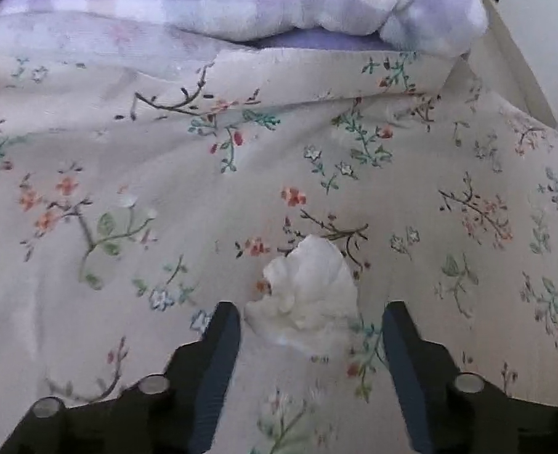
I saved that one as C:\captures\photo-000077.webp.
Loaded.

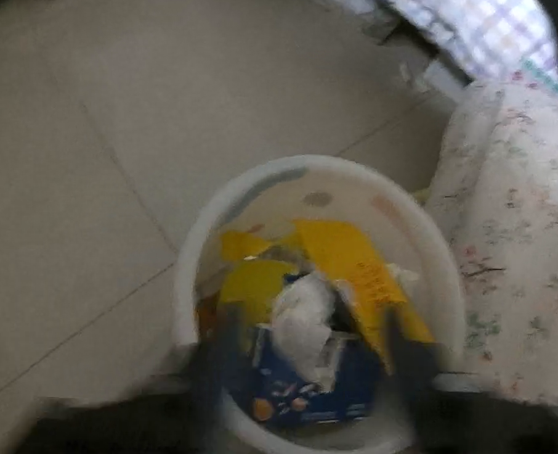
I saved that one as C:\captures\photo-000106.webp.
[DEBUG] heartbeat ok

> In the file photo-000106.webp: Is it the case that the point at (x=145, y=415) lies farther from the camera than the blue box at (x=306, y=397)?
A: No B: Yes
A
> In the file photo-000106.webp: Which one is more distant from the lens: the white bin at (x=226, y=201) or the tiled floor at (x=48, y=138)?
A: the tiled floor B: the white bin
A
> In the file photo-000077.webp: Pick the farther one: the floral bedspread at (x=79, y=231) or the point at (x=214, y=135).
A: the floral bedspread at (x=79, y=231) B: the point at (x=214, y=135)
B
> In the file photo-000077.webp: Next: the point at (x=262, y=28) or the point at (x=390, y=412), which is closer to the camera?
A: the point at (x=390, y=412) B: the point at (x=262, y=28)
A
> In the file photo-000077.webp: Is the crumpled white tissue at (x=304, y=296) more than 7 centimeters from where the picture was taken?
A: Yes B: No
A
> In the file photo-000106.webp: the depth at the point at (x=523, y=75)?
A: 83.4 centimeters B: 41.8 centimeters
B
